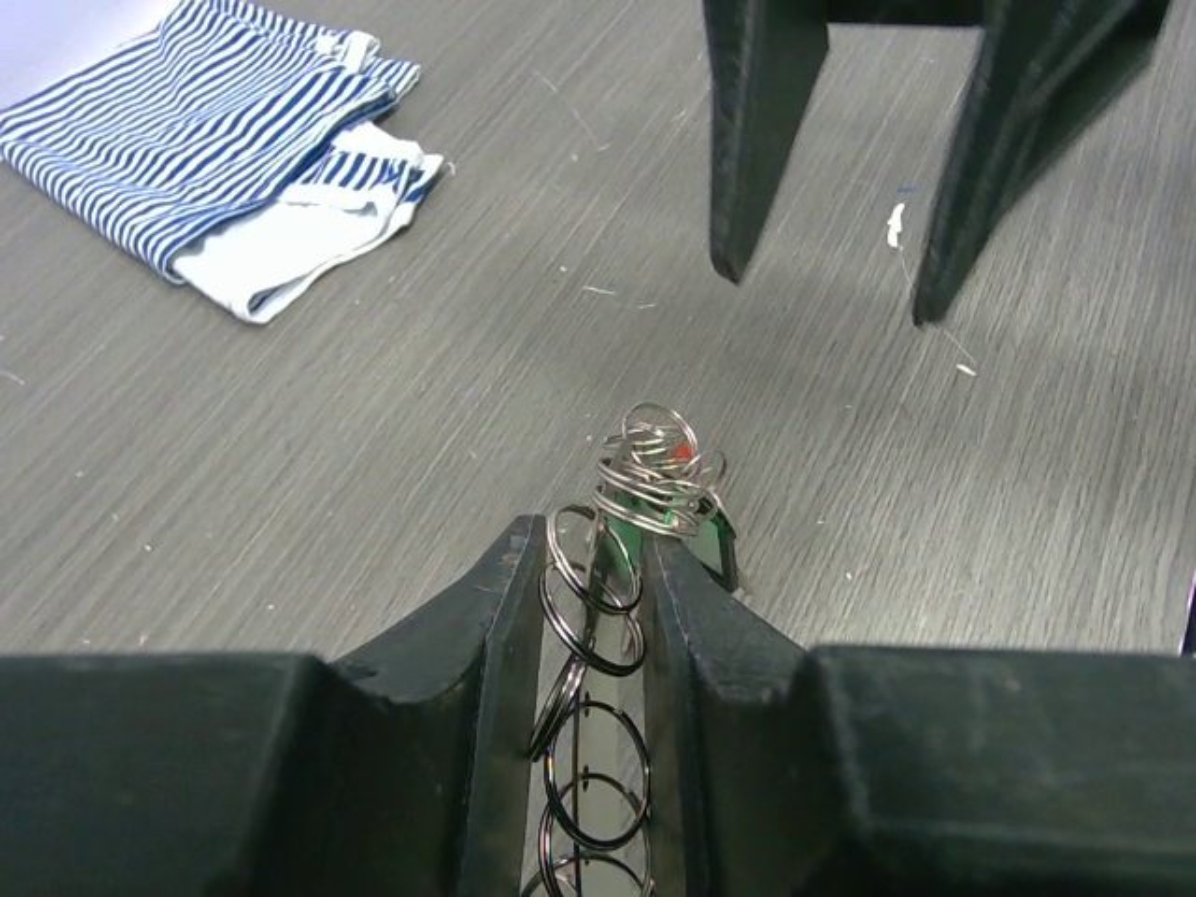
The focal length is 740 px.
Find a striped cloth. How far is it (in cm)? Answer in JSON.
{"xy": [217, 113], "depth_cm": 46.0}
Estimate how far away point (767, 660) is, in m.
0.078
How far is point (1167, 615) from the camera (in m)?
0.251
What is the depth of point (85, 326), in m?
0.394
